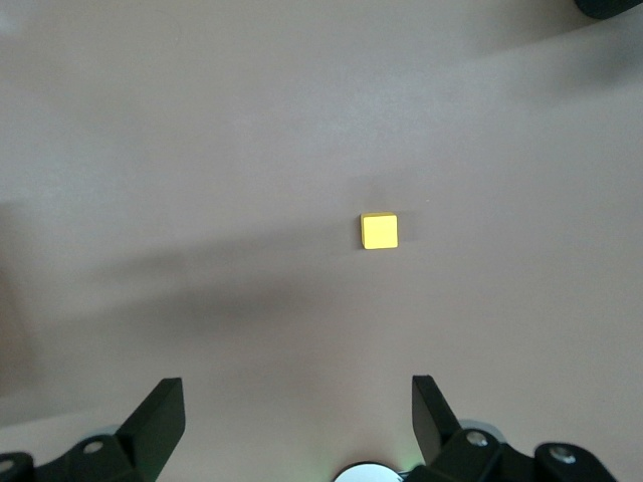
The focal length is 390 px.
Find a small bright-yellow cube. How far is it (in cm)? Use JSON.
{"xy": [378, 226], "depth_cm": 58.5}
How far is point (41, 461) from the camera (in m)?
0.73
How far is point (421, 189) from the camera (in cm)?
62.1
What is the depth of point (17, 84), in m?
0.60
